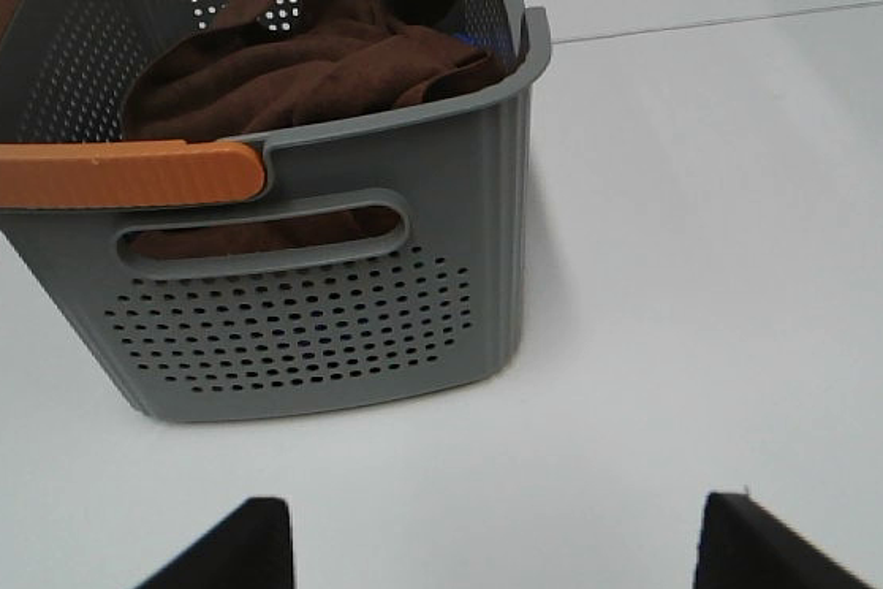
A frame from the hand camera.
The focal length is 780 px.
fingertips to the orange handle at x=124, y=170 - left 13.3 cm, then up 3.0 cm, then forward 19.4 cm
